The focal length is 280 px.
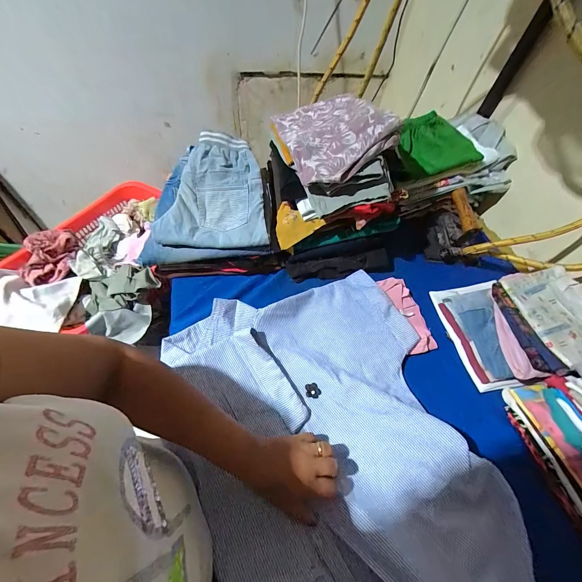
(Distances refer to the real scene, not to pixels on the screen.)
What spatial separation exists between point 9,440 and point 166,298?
3.354 feet

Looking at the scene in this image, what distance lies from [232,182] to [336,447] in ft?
1.70

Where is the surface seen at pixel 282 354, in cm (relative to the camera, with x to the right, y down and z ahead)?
(-1.5, 11.5, 50.7)

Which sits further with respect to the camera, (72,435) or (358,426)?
(358,426)

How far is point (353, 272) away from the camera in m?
0.61

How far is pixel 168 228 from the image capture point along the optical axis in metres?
0.51

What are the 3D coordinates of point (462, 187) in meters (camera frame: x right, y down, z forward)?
(0.416, -0.252, 0.675)

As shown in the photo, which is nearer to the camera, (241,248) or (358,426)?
(358,426)

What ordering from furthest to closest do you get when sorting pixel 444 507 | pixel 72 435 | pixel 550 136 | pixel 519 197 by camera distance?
pixel 519 197, pixel 550 136, pixel 444 507, pixel 72 435

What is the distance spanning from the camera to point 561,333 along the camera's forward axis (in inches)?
17.49

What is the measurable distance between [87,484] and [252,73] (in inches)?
52.21

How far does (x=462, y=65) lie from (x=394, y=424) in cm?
102.4

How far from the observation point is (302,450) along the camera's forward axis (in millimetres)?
369

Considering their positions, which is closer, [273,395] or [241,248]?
[273,395]

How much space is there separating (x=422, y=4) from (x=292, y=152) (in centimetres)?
49.1

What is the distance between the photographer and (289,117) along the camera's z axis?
23.72 inches

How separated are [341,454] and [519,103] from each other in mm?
881

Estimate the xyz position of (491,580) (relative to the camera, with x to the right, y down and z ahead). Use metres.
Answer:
(0.231, 0.335, 0.322)

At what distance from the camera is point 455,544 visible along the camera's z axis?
0.35m

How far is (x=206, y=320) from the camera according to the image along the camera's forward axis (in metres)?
0.51

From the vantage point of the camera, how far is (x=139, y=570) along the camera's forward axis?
171 mm

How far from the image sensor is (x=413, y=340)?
52.4cm

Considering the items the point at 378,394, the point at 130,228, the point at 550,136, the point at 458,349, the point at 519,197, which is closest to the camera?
the point at 378,394
